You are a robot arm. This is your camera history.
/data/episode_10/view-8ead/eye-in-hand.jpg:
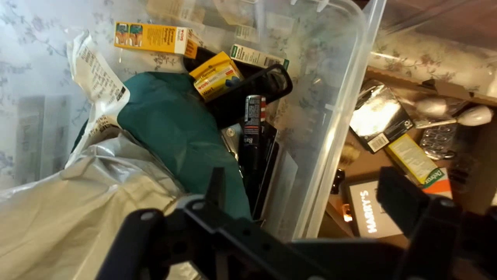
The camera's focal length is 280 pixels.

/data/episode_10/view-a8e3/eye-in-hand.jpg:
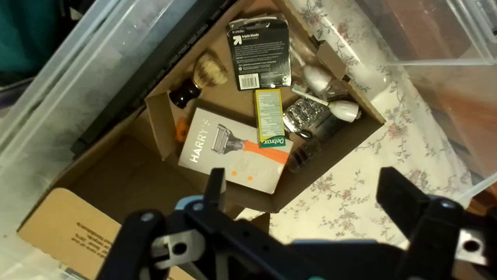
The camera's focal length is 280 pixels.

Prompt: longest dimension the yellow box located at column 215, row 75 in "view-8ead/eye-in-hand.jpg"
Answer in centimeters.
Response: approximately 8.5 centimetres

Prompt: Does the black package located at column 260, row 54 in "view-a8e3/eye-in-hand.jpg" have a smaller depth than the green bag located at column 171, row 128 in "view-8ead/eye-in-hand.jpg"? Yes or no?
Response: no

